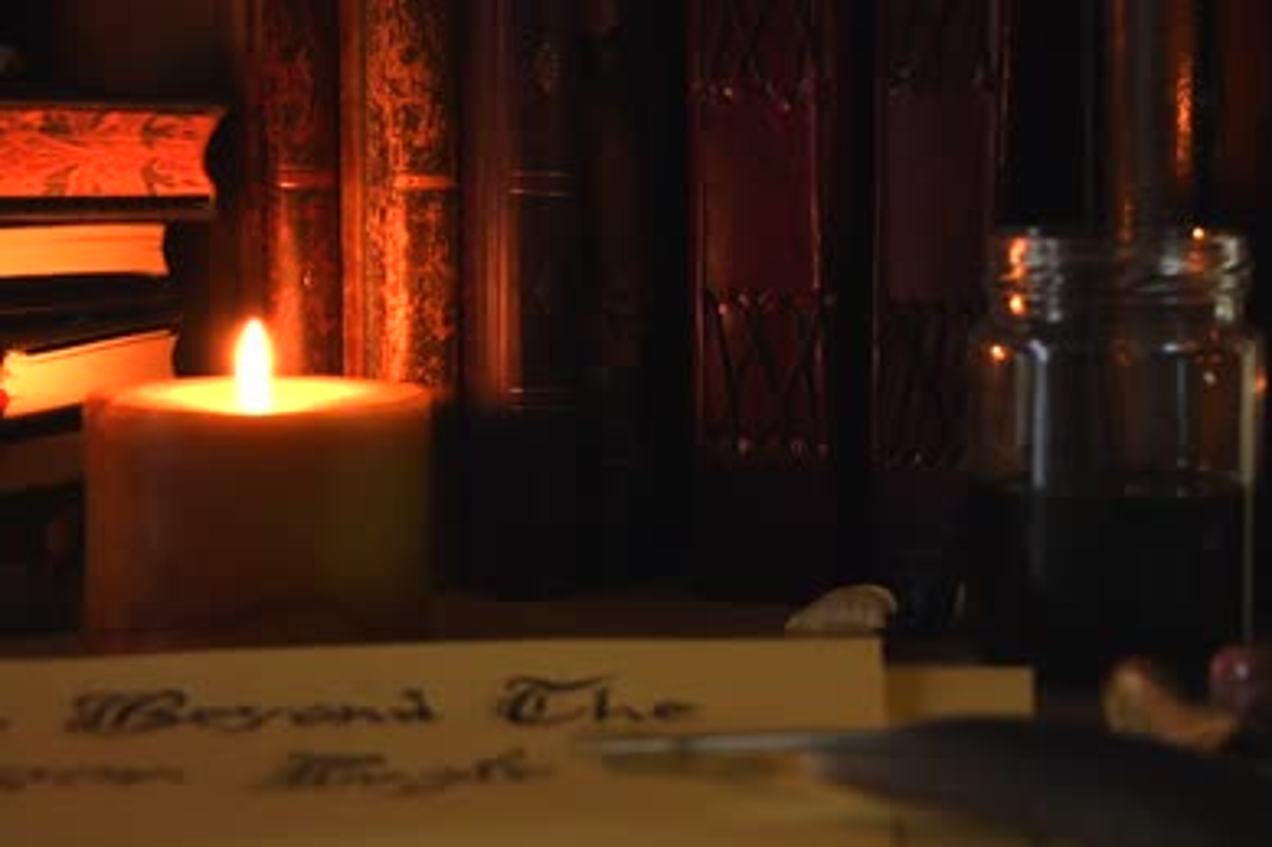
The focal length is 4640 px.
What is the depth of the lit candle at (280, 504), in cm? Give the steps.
Opposite edges: (84, 484), (431, 484)
Real span ≈ 7.4 cm
Apparent span = 431 - 84 = 347 px
Depth = focal length · real span / apparent span = 4640 · 7.4 / 347 = 99.0 cm
